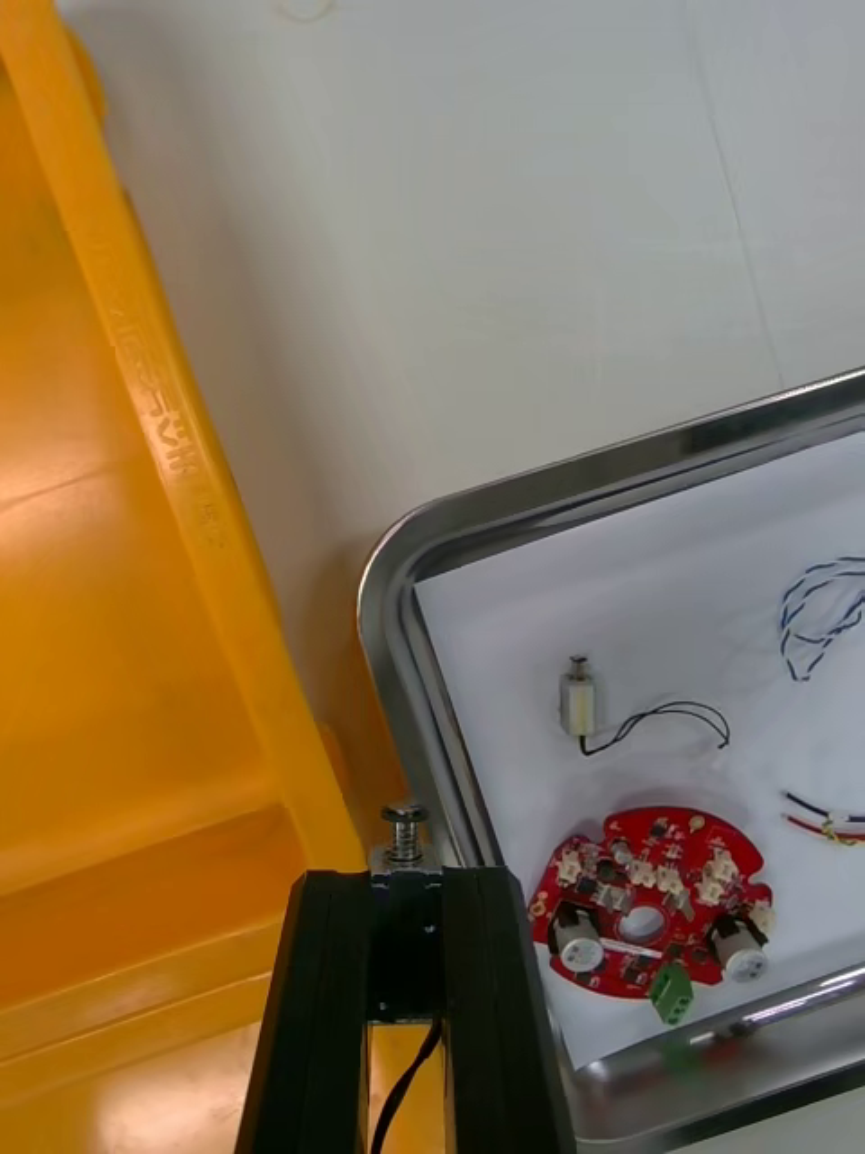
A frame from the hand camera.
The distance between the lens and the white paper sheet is 26 cm.
